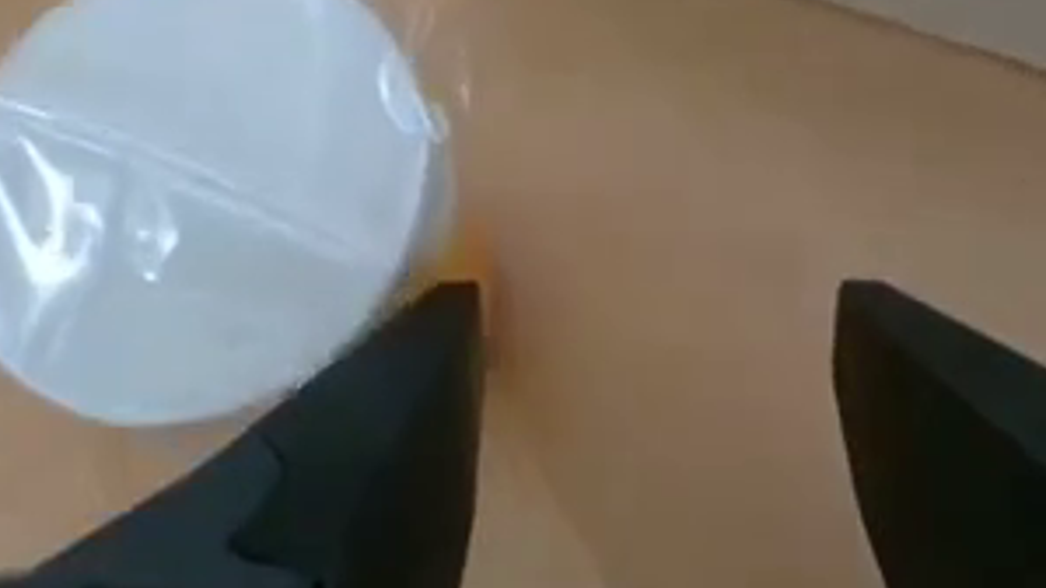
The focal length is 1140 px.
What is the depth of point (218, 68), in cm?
10.5
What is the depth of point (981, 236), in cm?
16.0
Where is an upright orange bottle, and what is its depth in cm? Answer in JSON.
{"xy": [187, 187], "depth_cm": 10.1}
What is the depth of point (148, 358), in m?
0.10
